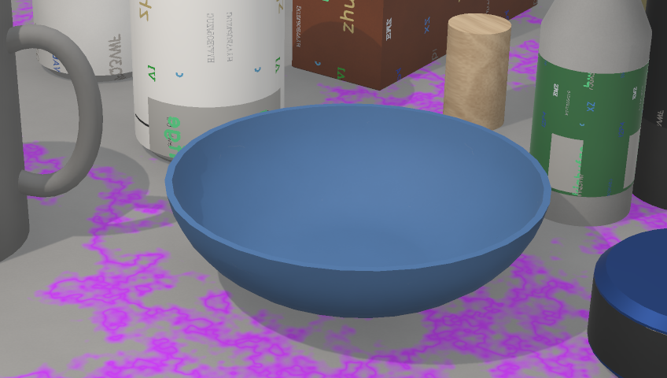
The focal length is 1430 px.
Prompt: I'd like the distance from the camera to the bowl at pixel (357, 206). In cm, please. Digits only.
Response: 64.8

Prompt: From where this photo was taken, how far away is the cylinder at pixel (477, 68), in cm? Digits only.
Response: 72.9

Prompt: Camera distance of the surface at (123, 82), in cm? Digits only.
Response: 79.7

